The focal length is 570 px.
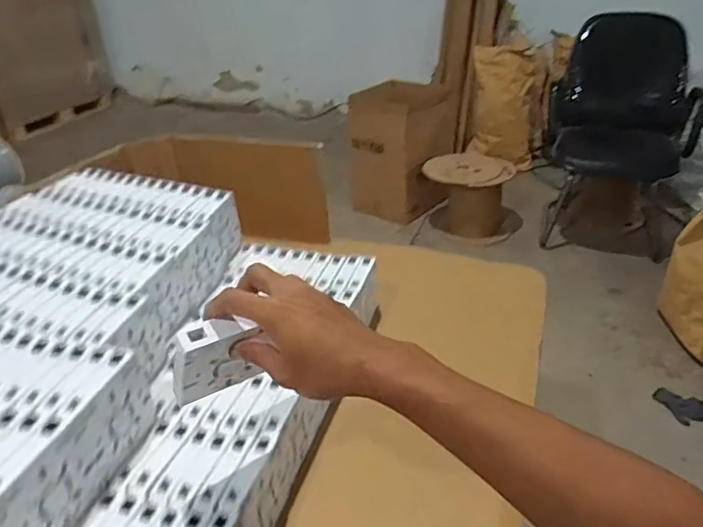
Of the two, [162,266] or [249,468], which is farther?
[162,266]

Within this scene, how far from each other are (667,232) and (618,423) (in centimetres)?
95.6

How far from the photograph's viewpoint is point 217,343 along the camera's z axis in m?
0.447

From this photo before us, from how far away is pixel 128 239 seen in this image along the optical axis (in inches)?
29.44

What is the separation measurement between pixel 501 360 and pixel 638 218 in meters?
1.546

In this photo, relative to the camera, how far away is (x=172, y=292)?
0.711m

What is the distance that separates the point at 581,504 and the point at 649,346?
1636mm

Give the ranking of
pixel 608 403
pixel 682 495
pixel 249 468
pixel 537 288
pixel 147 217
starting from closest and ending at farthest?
pixel 682 495 → pixel 249 468 → pixel 147 217 → pixel 537 288 → pixel 608 403

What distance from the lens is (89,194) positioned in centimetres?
86.9

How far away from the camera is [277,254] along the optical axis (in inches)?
33.90

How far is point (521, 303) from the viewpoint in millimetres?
977

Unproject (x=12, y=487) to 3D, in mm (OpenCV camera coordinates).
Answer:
(-251, 166, 440)

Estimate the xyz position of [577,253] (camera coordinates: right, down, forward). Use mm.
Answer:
(840, -36, 2075)

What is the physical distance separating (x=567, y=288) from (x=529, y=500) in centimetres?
170.5

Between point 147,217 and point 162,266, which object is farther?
point 147,217

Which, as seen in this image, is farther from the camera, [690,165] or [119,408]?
[690,165]

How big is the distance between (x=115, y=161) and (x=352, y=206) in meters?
1.683

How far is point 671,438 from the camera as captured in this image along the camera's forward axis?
1.489 metres

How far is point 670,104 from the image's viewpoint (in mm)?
2255

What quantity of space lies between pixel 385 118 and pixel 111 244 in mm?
1821

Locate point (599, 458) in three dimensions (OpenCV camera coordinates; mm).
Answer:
(156, 122, 349)

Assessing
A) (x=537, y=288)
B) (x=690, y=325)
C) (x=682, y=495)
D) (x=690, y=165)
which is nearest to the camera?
(x=682, y=495)

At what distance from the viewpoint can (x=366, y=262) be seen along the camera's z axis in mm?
822
